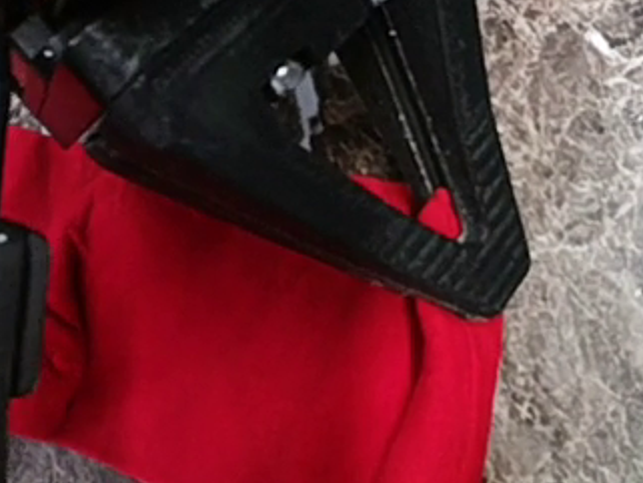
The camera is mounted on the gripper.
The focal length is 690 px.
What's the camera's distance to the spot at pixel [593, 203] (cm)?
About 13.7 centimeters

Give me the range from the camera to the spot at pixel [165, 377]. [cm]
About 15.3 centimeters

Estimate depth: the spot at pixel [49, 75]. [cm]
About 9.5 centimeters

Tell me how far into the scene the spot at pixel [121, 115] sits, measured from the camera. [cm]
About 8.0 centimeters

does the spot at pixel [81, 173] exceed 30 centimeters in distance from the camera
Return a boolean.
False

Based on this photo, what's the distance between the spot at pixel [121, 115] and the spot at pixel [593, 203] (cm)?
About 10.0 centimeters

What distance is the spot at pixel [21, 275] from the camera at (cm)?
About 8.0 centimeters

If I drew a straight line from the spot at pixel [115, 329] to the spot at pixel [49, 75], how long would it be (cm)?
About 7.9 centimeters

